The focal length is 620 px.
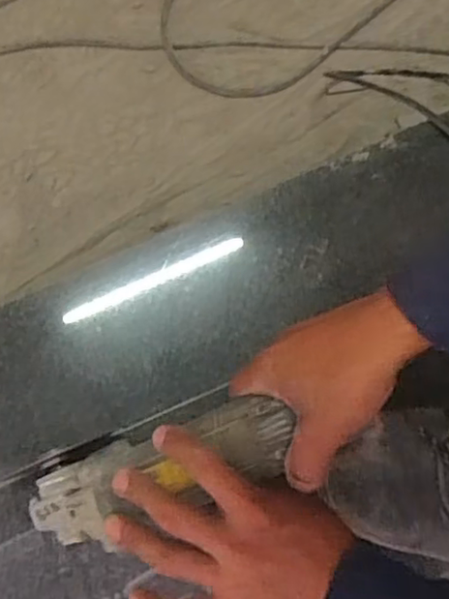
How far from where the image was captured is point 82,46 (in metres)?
0.791

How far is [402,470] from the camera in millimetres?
511

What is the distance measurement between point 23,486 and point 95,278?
0.188 metres

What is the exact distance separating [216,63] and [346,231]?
352 mm

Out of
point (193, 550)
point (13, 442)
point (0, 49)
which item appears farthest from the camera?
point (0, 49)

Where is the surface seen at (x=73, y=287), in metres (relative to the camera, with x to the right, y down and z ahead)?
(-0.142, -0.014, 0.567)

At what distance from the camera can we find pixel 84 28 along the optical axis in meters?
0.796

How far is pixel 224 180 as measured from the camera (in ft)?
2.581

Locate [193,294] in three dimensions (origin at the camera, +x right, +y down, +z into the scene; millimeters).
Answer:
(-31, -8, 571)

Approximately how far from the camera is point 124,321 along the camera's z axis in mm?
565

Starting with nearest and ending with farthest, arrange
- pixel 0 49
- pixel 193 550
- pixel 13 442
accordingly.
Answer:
pixel 193 550
pixel 13 442
pixel 0 49

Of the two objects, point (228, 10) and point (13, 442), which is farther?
point (228, 10)

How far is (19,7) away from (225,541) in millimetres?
726

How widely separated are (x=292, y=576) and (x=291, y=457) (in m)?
0.072

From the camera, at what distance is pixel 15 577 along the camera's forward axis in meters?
0.525

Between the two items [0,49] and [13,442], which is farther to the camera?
[0,49]

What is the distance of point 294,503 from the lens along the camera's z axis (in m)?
0.448

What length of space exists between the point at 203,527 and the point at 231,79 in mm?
582

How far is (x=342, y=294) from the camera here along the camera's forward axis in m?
0.583

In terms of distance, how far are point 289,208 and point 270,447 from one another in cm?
23.9

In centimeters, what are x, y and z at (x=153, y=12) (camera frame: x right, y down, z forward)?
(-9.9, -39.8, 81.1)

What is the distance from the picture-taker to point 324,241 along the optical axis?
23.33 inches
